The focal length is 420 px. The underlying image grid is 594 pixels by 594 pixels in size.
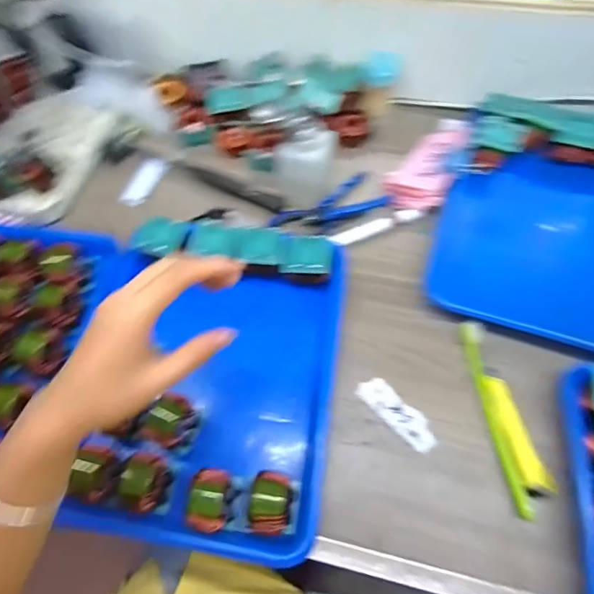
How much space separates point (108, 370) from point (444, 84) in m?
0.70

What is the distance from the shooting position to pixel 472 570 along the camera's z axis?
34.8 cm

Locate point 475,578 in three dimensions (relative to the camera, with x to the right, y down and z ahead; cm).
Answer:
(14.8, 23.6, 34.4)

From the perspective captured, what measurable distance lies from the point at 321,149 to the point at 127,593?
1.777 ft

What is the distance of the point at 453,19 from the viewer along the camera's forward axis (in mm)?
664

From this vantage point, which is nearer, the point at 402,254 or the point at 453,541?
the point at 453,541

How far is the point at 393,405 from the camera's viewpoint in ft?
1.36

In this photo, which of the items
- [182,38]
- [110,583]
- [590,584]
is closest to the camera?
[590,584]

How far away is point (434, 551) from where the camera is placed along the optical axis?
1.188ft

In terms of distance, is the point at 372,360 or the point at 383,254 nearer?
the point at 372,360

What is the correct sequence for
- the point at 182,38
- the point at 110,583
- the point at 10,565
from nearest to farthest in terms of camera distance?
the point at 10,565
the point at 110,583
the point at 182,38

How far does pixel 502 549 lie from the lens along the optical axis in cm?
36.0

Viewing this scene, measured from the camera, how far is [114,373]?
0.746ft

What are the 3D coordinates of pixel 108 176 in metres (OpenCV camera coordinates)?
(-0.264, -0.166, 0.580)

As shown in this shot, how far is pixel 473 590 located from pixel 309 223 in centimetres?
40.0

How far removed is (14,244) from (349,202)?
1.311ft

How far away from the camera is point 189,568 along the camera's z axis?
438 mm

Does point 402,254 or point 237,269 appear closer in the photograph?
point 237,269

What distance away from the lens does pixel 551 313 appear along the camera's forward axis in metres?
0.58

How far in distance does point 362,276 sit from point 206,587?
374 millimetres

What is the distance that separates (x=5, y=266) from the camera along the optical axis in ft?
1.47

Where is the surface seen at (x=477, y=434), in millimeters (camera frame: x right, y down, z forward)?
(172, 133, 406)

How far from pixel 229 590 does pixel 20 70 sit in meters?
0.72
